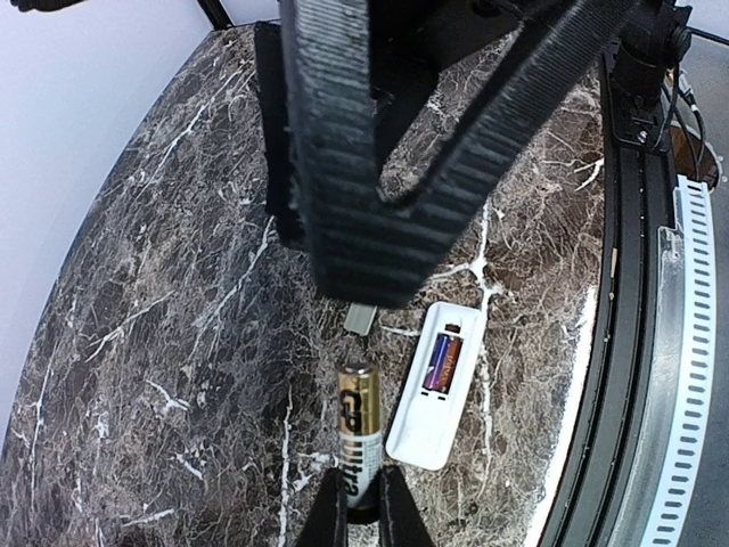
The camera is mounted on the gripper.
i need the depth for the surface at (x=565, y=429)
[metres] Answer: 0.261 metres.
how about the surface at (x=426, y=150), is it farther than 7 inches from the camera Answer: Yes.
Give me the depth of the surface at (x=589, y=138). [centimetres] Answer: Close to 35.0 centimetres.
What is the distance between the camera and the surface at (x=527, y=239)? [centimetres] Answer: Somewhere near 32.9 centimetres.
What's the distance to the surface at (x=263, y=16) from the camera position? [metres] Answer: It's roughly 0.696 metres from the lens.
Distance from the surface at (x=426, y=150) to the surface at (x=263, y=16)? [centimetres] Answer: About 58.5 centimetres apart.
